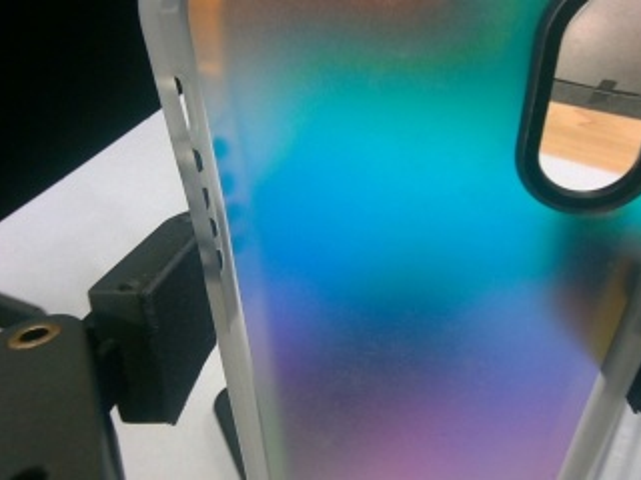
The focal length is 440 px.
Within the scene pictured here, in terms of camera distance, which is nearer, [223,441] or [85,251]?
[223,441]

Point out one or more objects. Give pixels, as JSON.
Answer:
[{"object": "case", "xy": [405, 279]}]

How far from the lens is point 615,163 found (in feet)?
1.168

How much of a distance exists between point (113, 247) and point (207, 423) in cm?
21.9

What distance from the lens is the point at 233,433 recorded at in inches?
10.84

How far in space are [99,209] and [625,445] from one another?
492 mm

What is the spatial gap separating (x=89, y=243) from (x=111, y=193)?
7.1 cm

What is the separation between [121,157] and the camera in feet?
1.756

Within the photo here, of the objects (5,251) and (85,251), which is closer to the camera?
(85,251)

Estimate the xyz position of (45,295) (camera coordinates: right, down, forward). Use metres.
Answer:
(-0.246, 0.049, 0.411)

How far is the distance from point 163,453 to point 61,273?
22.6 cm

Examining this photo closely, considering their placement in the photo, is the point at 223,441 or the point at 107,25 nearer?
the point at 223,441

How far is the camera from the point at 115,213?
46.5 centimetres

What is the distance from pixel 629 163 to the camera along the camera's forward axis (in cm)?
35.3

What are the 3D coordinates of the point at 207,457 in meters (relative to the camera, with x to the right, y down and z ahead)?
(-0.069, 0.134, 0.274)

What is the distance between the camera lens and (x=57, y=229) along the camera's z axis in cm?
47.3

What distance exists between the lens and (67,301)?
1.307 ft

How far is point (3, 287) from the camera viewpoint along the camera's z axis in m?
0.434
